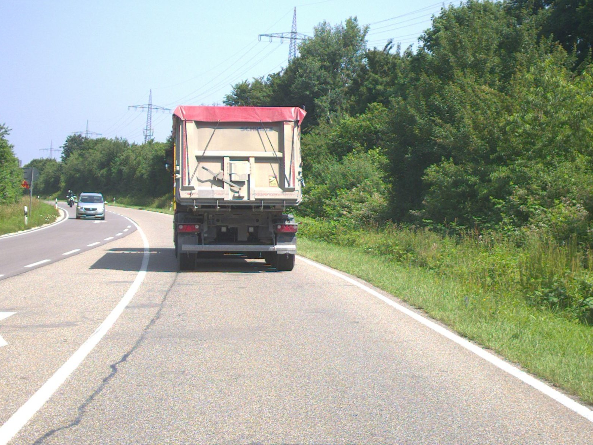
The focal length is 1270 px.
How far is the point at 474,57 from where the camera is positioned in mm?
43068

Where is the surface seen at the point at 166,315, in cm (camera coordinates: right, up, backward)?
(-169, -120, -1653)

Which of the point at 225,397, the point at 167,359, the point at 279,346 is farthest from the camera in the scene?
the point at 279,346

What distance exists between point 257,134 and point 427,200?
19995 millimetres

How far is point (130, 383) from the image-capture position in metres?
10.6

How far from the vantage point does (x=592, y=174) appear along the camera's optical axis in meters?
31.5

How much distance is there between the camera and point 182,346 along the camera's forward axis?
523 inches

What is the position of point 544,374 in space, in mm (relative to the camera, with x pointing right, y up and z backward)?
(2214, -1351, -11363)

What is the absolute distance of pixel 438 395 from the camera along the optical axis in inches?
397

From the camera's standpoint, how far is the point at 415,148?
1777 inches

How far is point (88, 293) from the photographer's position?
19.3 meters

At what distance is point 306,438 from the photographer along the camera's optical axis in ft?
26.8

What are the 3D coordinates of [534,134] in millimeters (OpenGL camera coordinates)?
(7002, 2592, -37447)

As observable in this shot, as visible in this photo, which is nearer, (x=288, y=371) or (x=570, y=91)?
(x=288, y=371)

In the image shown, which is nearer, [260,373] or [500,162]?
[260,373]

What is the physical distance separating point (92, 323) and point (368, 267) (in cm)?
1193

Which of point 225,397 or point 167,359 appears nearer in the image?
point 225,397

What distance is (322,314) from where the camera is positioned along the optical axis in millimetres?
17056

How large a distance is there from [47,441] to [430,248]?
21876 mm

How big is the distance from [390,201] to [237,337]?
119 ft

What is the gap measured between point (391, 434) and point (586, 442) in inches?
49.0

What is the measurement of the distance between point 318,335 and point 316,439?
625 cm

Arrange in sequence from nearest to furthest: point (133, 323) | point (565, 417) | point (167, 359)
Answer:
point (565, 417) → point (167, 359) → point (133, 323)
